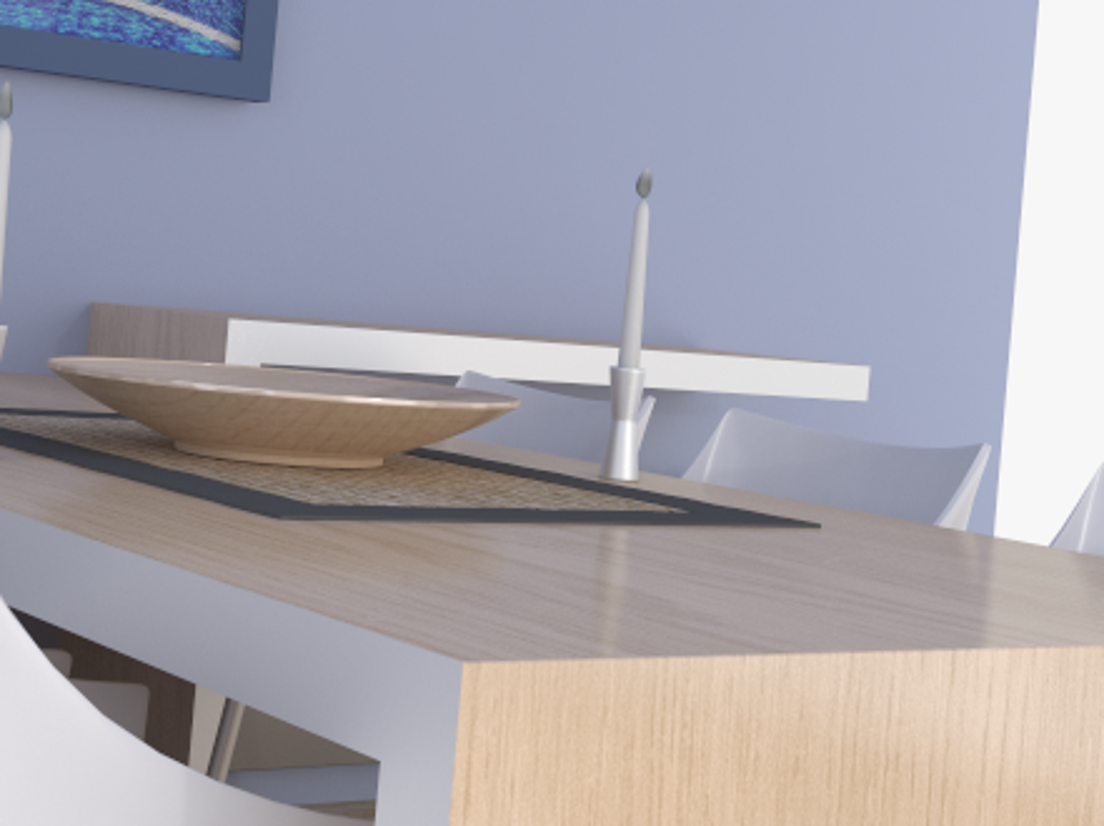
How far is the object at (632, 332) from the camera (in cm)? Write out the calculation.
Edge pixels: (641, 173), (620, 482)
True size ≈ 34.4 cm
Size in pixels = √((641 − 620)² + (482 − 173)²) = 310 px
Focal length ≈ 2220 px
Depth = focal length × true size / size in pixels = 2220 × 34.4 / 310 = 246.3 cm
